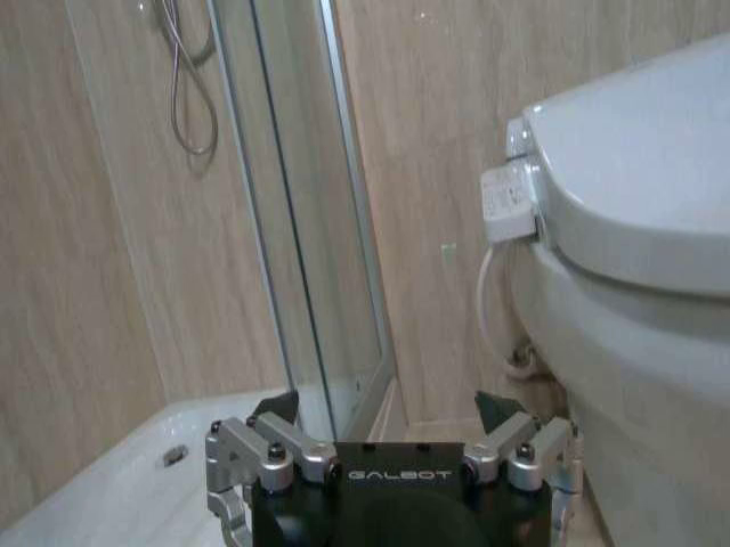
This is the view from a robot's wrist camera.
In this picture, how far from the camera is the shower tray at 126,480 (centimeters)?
Estimated at 99.4 cm.
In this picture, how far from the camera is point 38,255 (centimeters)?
Estimated at 96.7 cm.
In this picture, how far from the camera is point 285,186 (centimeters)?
Estimated at 64.2 cm.
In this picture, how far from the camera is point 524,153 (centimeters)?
Estimated at 68.9 cm.
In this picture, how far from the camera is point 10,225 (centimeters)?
Estimated at 92.0 cm.
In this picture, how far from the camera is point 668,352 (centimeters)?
Estimated at 32.4 cm.
